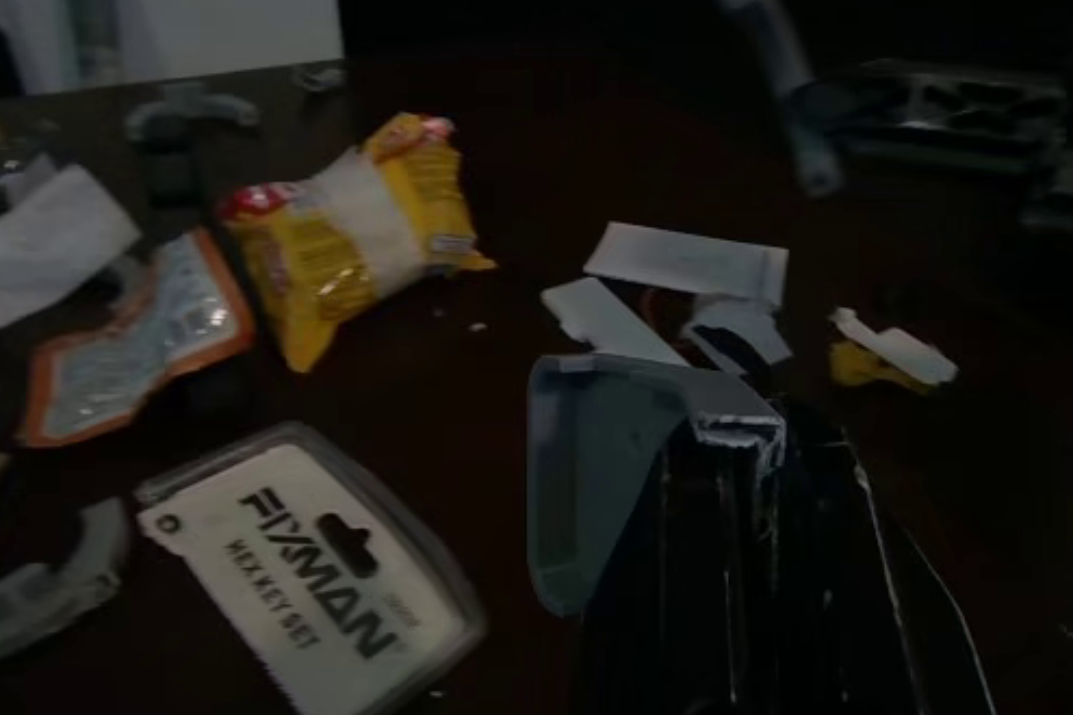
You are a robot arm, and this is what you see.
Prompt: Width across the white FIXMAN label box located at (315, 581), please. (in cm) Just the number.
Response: 5.7

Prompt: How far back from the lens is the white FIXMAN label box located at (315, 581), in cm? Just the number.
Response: 24.9

